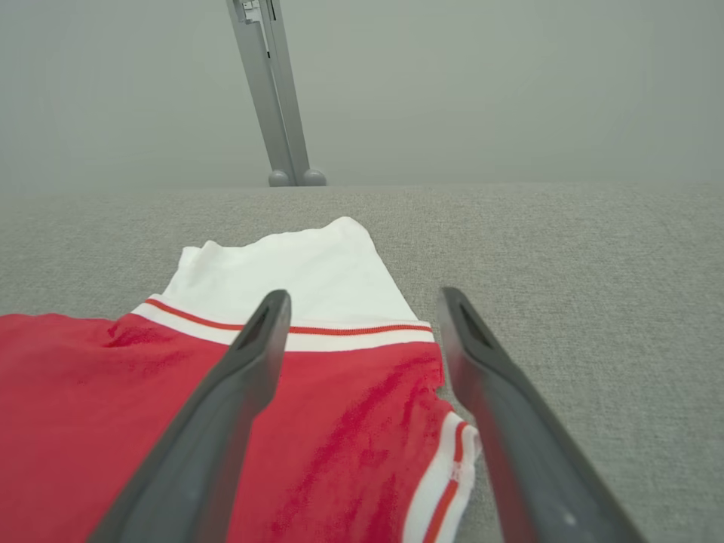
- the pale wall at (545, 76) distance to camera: 51.2 cm
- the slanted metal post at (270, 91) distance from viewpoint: 57.6 cm
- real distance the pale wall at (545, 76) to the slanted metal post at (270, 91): 40.2 cm
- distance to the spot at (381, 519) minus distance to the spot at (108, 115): -50.6 cm
